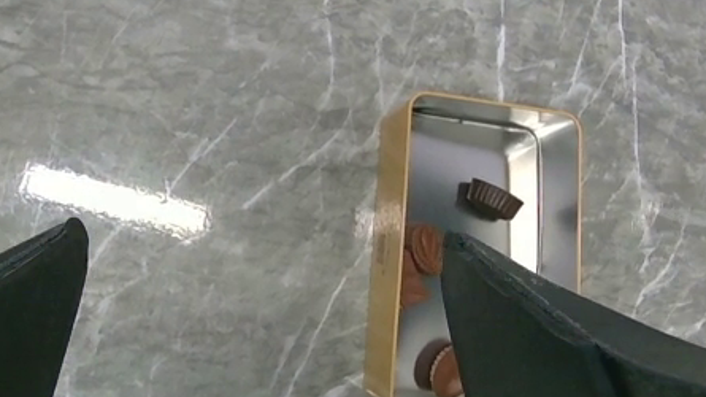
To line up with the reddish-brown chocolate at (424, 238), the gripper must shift right.
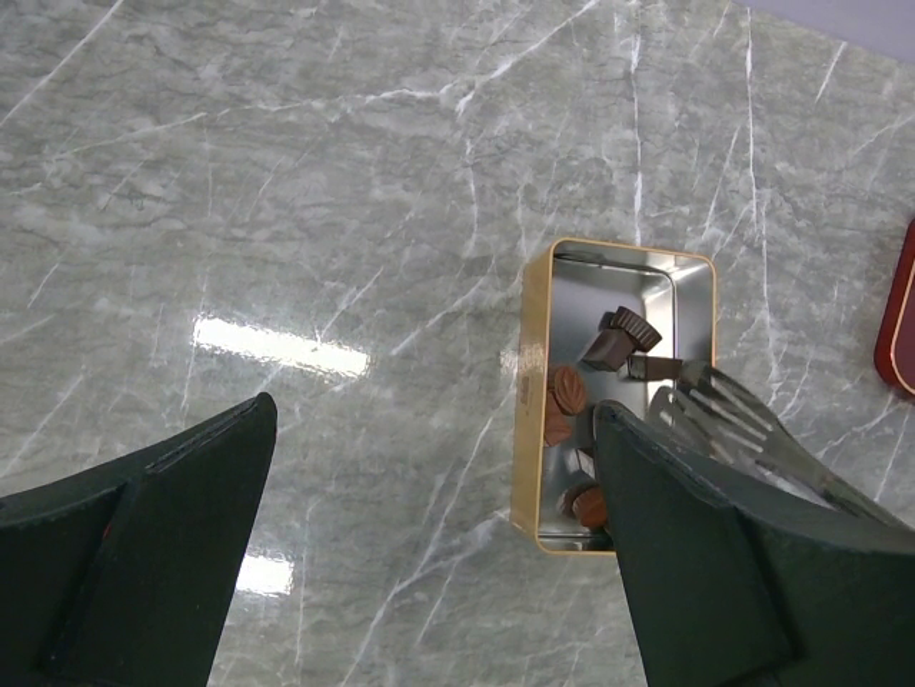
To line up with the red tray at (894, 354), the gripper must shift right.
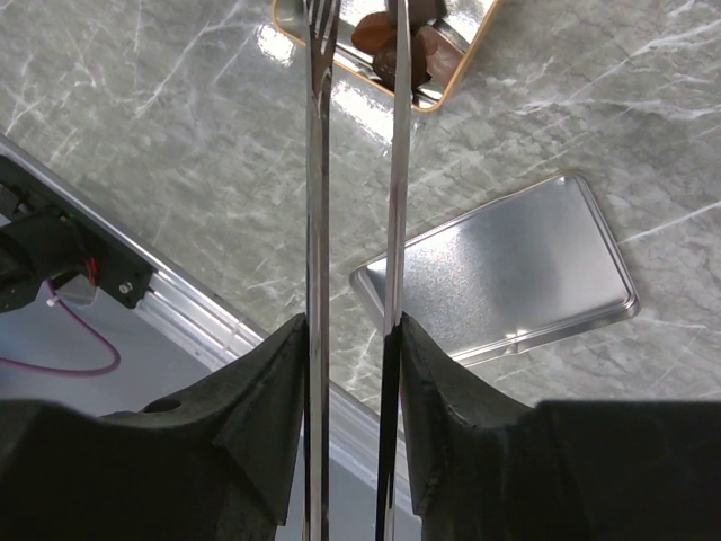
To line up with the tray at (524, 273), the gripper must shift right.
